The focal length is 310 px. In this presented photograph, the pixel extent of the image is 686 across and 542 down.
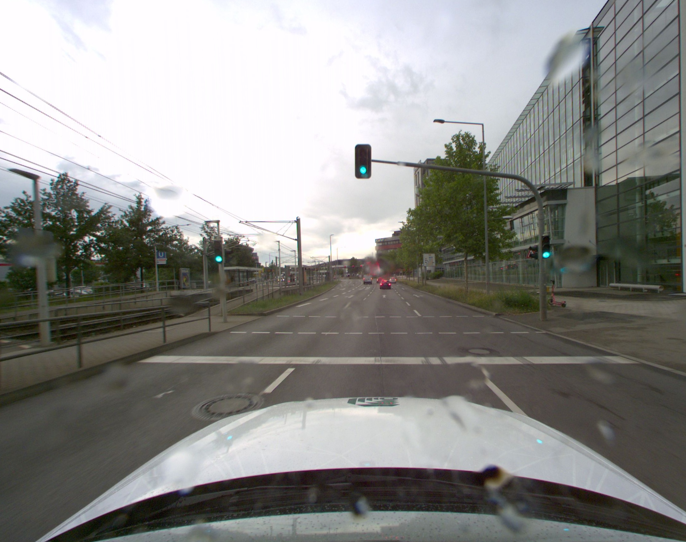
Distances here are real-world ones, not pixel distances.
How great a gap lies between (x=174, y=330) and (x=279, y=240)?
57.1 ft

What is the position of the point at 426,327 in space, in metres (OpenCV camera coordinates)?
(2.80, 1.85, 9.97)

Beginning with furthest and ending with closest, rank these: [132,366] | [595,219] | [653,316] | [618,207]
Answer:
[595,219], [618,207], [653,316], [132,366]

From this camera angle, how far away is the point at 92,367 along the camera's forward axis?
5.52m

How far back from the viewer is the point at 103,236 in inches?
1391

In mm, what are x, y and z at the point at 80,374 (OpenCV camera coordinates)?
(-4164, 1644, 5242)

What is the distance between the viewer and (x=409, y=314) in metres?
14.0

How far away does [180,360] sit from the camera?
20.6ft

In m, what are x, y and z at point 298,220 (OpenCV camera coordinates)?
(-4.05, -4.65, 29.74)

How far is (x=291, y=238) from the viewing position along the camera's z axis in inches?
1158

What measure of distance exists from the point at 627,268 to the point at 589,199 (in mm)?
6815

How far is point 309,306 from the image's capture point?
730 inches

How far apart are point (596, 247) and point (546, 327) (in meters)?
23.3

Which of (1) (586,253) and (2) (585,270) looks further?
(2) (585,270)

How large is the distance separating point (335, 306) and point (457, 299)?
8380 millimetres

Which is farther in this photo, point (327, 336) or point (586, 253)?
point (586, 253)

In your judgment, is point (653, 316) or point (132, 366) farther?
point (653, 316)

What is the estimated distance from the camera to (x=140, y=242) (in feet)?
139

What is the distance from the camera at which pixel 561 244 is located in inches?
1065

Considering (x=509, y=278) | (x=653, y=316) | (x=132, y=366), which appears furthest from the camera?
(x=509, y=278)

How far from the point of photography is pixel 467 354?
6243mm

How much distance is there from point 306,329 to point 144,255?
4203 cm

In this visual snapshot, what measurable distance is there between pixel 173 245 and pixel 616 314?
53251 mm
